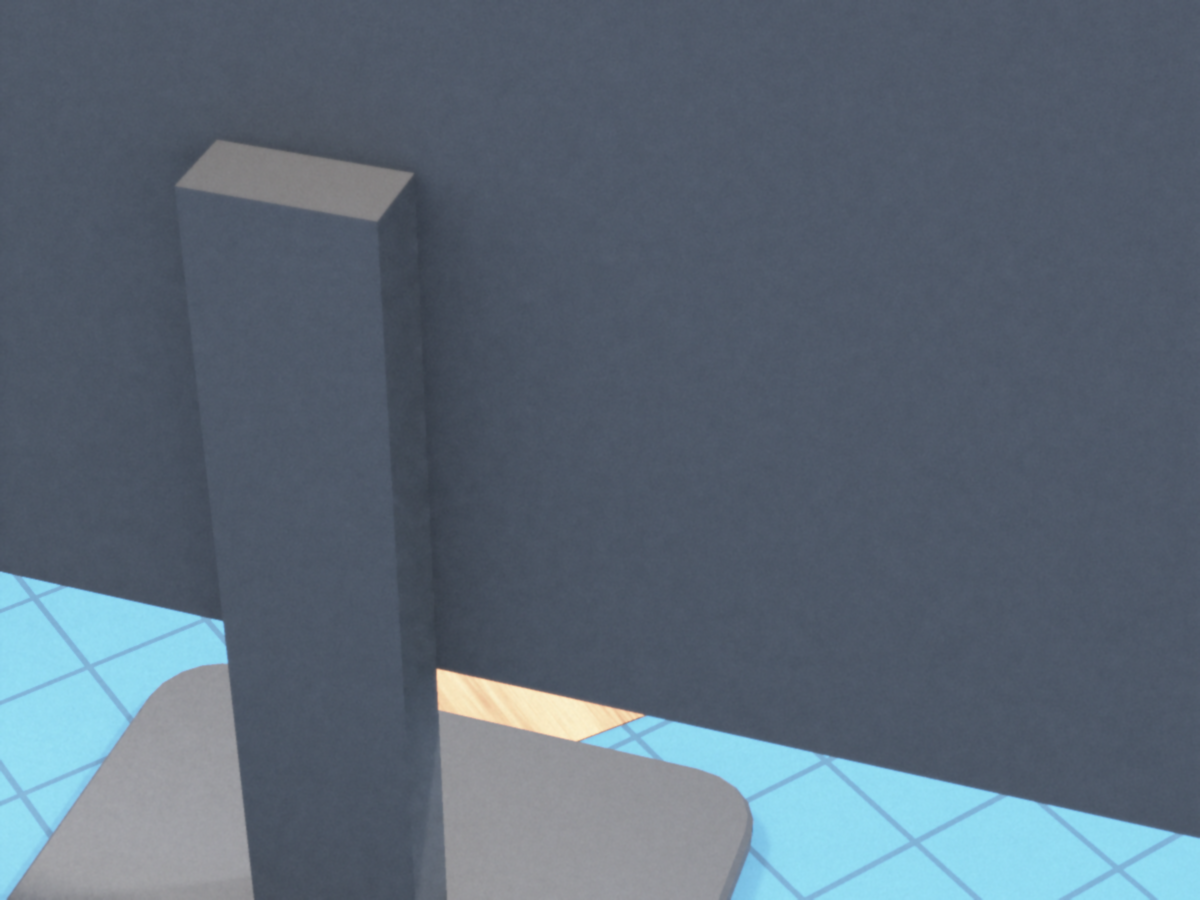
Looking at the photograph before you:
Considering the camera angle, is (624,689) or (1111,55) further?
(624,689)

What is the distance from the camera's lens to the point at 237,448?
2.203 feet

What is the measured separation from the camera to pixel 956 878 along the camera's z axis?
0.82 metres

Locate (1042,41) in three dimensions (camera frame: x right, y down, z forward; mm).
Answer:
(100, -92, 560)

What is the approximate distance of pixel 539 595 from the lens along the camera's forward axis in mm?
704

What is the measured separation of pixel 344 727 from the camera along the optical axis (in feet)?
2.37

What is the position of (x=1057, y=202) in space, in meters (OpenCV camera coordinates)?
(0.107, -0.058, 0.582)

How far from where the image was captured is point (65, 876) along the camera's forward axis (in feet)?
2.64

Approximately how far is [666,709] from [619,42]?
0.689ft

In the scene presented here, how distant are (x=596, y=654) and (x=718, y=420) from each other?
0.10m

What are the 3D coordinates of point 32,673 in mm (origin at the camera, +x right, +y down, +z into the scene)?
(-205, 81, 899)

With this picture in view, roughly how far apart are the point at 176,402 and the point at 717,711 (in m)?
0.18

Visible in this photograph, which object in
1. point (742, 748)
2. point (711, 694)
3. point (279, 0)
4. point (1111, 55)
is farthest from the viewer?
point (742, 748)

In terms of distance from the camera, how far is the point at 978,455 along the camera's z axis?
629 mm

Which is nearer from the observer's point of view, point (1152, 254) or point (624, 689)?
point (1152, 254)

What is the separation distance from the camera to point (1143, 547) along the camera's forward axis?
24.79 inches

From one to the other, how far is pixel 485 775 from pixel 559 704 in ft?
0.17

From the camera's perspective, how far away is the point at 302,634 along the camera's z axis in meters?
0.70

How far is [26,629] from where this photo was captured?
918mm

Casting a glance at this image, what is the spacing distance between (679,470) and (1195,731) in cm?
15.3

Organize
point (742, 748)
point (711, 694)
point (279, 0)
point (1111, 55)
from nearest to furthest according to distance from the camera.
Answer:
point (1111, 55)
point (279, 0)
point (711, 694)
point (742, 748)

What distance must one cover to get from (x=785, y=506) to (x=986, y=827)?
227 mm

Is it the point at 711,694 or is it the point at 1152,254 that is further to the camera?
the point at 711,694
